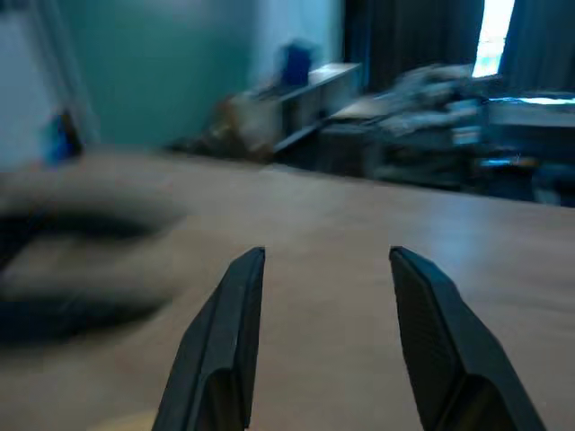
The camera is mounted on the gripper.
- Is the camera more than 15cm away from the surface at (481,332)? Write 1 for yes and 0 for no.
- 0
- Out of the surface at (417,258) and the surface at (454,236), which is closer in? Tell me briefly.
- Going with the surface at (417,258).
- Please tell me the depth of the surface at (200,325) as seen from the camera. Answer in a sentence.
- I'd estimate 7.4cm.
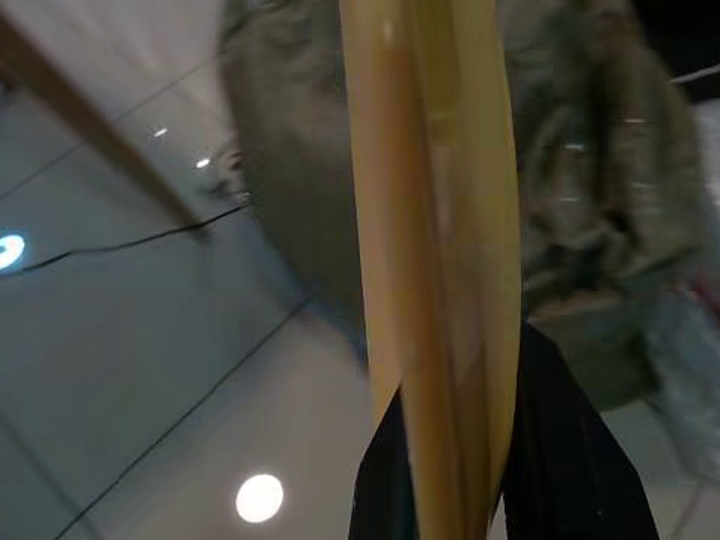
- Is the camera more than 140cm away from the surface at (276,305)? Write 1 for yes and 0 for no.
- 0
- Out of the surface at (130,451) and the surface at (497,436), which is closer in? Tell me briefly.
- Going with the surface at (497,436).
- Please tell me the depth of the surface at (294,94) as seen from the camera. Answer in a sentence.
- I'd estimate 66.3cm.
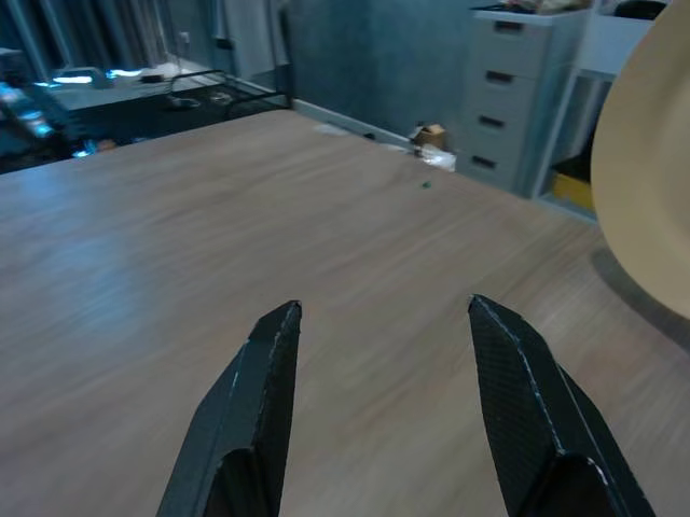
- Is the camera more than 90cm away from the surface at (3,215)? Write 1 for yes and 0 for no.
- 0
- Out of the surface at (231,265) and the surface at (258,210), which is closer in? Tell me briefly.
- Going with the surface at (231,265).
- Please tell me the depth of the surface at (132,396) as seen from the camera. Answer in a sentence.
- I'd estimate 24.6cm.
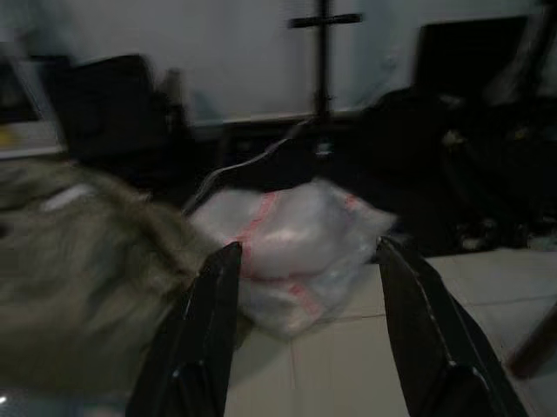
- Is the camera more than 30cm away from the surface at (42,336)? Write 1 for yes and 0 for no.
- 1
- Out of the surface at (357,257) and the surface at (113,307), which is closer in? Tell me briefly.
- Going with the surface at (113,307).
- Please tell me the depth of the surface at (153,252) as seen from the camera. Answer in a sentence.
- I'd estimate 79.3cm.
